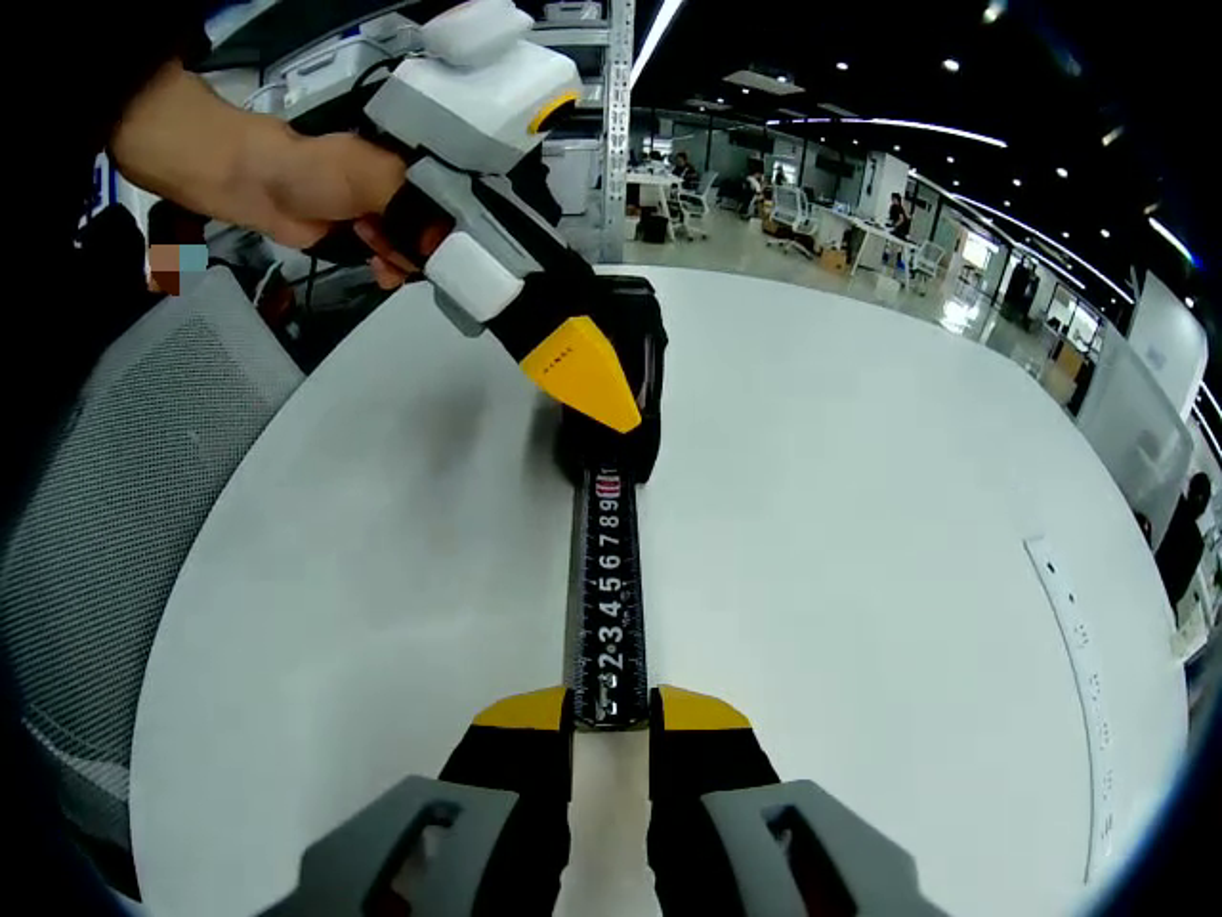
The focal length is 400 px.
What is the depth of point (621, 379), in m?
0.14
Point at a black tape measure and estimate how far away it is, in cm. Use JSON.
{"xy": [608, 667], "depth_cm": 11.1}
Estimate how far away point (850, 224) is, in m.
2.87
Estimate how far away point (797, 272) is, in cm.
274.9
